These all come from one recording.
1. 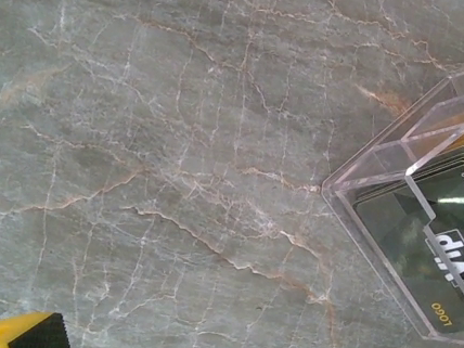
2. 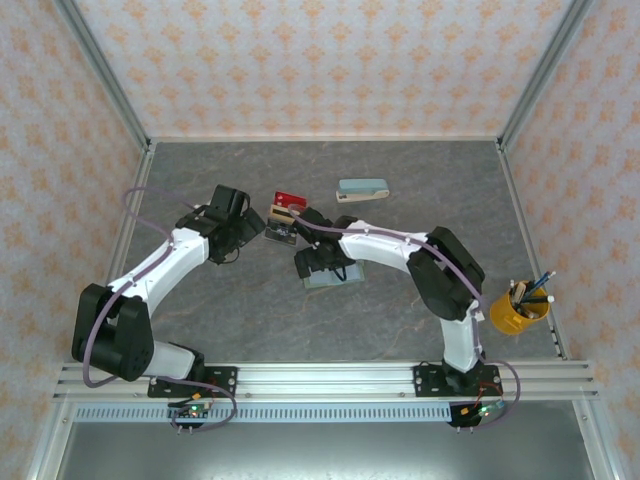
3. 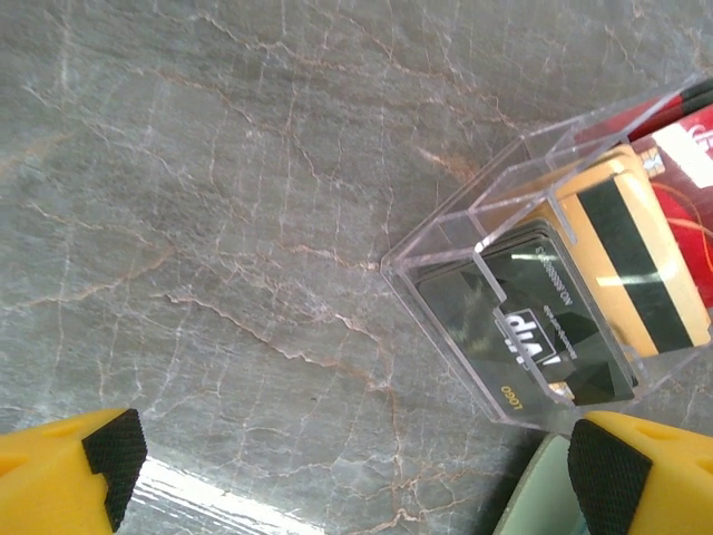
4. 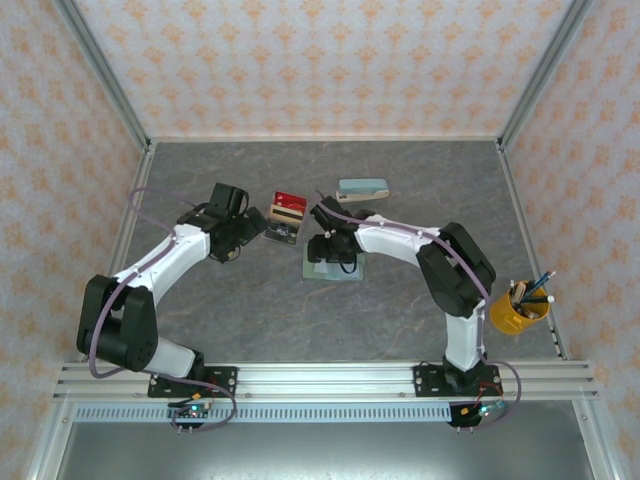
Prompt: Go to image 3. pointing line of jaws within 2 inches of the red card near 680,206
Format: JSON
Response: {"result": false}

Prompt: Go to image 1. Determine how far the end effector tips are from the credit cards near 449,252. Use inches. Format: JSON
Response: {"result_in": 4.9}

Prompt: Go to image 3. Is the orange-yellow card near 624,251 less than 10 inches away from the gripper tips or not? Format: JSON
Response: {"result": true}

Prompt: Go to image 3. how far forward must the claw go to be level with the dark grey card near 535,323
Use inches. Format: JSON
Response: {"result_in": 3.1}

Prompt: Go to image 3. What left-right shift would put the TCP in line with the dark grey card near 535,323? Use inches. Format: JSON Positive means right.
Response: {"right_in": 2.8}

